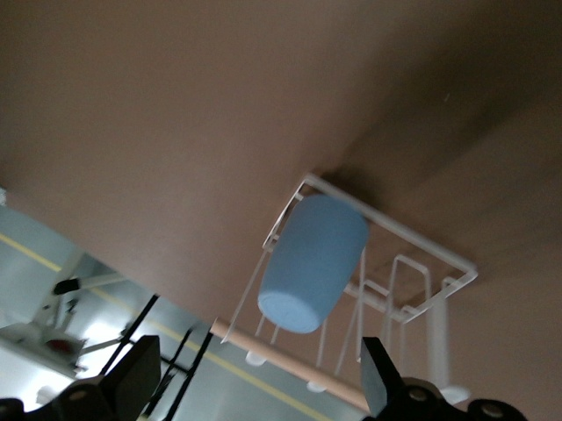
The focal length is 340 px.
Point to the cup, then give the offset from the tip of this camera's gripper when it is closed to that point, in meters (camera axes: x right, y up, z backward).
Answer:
(313, 261), offset (0.034, 0.025, -0.101)

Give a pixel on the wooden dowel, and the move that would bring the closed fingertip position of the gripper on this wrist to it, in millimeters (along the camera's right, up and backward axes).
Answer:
(282,356), offset (9, -58, -121)

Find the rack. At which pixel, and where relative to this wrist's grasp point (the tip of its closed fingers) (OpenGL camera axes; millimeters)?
(457, 264), offset (204, 6, -215)

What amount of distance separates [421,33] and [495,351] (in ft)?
1.42

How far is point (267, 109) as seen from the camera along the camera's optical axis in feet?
1.07

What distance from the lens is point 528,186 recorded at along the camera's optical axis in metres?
0.30

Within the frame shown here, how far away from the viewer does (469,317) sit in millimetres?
437

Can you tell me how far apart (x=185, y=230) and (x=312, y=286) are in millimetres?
286

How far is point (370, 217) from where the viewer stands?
0.37 m

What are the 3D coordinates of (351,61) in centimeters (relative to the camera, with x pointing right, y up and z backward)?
(5.6, 12.5, -27.8)

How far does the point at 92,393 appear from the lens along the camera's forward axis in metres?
0.10

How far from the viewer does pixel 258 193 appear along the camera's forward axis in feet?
1.31

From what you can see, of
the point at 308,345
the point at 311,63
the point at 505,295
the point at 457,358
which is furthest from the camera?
the point at 308,345

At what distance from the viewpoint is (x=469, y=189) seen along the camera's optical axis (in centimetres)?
32.1

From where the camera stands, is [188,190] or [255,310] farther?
[255,310]

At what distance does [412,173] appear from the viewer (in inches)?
12.90

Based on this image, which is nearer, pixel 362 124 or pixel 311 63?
pixel 311 63

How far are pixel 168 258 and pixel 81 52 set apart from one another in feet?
1.03

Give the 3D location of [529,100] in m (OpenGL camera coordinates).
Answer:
(0.190, 0.088, -0.260)

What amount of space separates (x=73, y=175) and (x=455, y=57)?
492 millimetres
